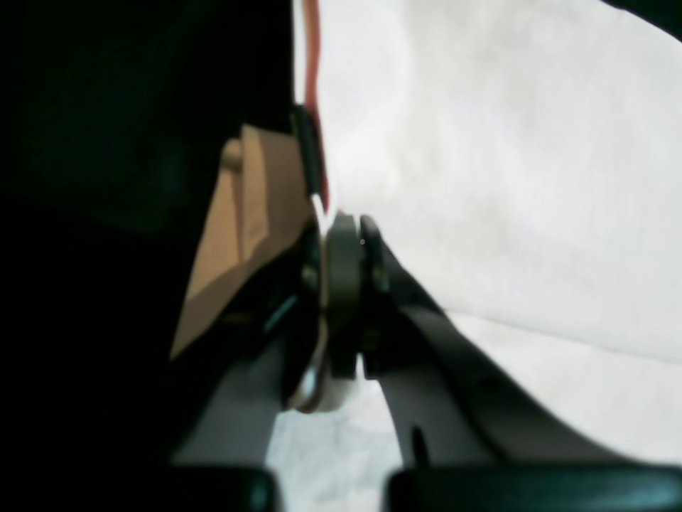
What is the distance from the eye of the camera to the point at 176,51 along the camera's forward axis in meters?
0.116

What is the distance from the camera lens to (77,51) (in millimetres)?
114

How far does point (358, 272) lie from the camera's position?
99 millimetres

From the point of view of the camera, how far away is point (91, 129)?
0.115 meters

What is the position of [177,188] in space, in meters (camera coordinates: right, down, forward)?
(-0.050, -0.021, 0.118)

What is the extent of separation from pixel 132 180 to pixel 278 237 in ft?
0.165

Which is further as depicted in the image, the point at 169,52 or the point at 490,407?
the point at 169,52

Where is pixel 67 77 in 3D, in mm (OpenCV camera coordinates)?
(-82, -53, 114)

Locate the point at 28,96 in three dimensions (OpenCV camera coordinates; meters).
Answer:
(-0.094, -0.048, 0.114)

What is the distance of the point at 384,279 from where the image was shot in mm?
92

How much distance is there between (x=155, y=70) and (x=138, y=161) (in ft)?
0.091

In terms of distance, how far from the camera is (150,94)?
0.116 m

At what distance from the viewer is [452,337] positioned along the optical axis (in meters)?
0.075

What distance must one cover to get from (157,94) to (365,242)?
0.254 ft

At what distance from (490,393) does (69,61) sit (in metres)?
0.142

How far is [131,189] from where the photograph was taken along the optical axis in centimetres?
11.7

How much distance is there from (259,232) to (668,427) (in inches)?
6.36

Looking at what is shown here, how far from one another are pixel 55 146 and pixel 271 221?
0.234ft

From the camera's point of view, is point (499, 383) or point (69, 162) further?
point (69, 162)

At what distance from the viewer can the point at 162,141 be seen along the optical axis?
0.384ft

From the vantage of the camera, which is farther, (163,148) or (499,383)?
(163,148)
